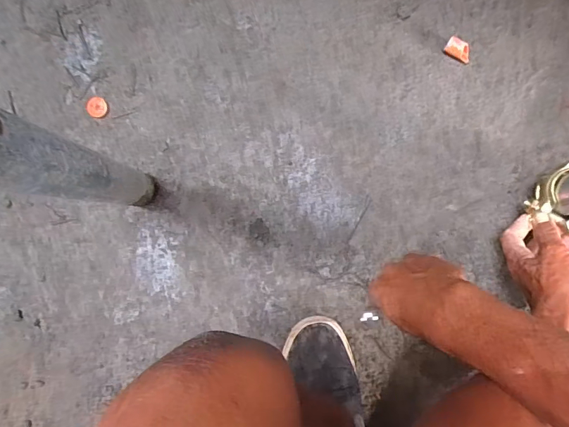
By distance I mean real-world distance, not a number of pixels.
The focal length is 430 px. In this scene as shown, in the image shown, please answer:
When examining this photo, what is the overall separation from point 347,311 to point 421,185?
0.191 m

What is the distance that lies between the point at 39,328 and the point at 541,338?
610 mm

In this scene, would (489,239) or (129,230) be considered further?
(129,230)

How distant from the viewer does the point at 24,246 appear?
0.617 meters

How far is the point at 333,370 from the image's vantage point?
506 millimetres

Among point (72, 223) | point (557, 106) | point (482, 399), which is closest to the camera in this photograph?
point (482, 399)

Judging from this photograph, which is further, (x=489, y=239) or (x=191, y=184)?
(x=191, y=184)

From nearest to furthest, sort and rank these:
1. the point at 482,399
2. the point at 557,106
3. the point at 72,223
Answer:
the point at 482,399 → the point at 557,106 → the point at 72,223

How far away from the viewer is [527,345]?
282 millimetres

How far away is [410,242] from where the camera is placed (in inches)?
21.47

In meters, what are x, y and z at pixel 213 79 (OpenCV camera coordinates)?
(-0.096, -0.182, 0.587)

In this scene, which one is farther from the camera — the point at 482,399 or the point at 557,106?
the point at 557,106

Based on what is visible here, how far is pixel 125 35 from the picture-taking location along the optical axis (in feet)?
1.993

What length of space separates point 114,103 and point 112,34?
100 mm

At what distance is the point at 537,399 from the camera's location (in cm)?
26.5

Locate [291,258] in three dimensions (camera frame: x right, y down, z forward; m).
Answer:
(0.010, 0.060, 0.565)

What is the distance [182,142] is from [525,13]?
1.582 ft

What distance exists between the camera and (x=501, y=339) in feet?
0.971

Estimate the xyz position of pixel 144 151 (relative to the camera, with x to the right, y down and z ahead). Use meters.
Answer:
(-0.191, -0.086, 0.594)

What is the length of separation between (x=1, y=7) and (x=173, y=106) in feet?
0.972

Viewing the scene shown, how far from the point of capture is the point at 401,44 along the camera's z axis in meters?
0.557

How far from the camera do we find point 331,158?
0.564 m

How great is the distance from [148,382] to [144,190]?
354mm
